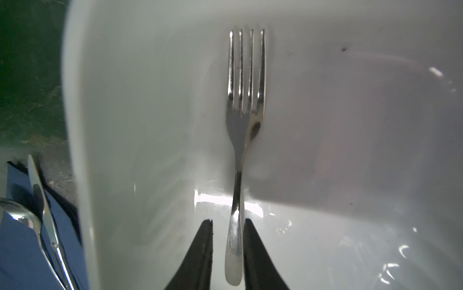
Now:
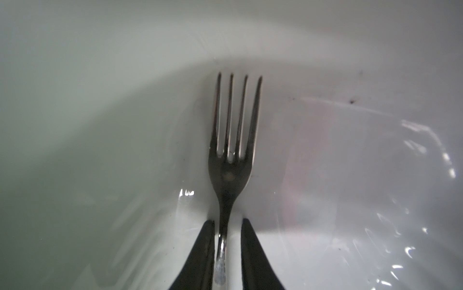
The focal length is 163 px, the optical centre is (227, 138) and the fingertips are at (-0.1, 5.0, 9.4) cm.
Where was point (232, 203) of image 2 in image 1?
[244, 153]
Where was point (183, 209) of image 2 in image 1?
[205, 162]
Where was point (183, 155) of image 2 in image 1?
[206, 113]
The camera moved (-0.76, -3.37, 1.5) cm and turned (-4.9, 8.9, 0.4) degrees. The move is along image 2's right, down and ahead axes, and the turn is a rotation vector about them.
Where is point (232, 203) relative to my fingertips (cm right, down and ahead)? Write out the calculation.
Same point in image 1: (244, 153)
Lens distortion: small
Without the rotation = (244, 153) rotated by (4.9, -8.9, -0.4) degrees = (219, 139)
Shift in y = 139 - 203 = -64 px
Pixels from centre = 139 - 138 = 1 px
Depth = (focal length · move down - pixels from centre · move ahead) / shift = (163 · (-3.37) - 1 · 1.5) / (-64) = (-549.31 - 1.5) / (-64) = -550.81 / (-64) = 8.6 cm
Right of the camera ≈ 0.2 cm
Down from the camera ≈ 3.2 cm
Offset = (right, down, depth) - fingertips = (0.2, 3.2, 8.6) - (-0.1, 5.0, 9.4) = (0.3, -1.8, -0.8) cm
Between the fingers? no
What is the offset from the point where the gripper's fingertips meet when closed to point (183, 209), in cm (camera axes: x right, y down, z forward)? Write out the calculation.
Same point in image 1: (205, 162)
Lens distortion: small
Without the rotation = (205, 162) rotated by (4.9, -8.9, -0.4) degrees = (179, 149)
Shift in y = 149 - 209 = -60 px
Pixels from centre = 149 - 138 = 11 px
Depth = (focal length · move down - pixels from centre · move ahead) / shift = (163 · (-3.37) - 11 · 1.5) / (-60) = (-549.31 - 16.5) / (-60) = -565.81 / (-60) = 9.4 cm
Right of the camera ≈ -2.6 cm
Down from the camera ≈ 3.9 cm
Offset = (right, down, depth) - fingertips = (-2.6, 3.9, 9.4) - (-0.1, 5.0, 9.4) = (-2.5, -1.1, 0.0) cm
Between the fingers? maybe
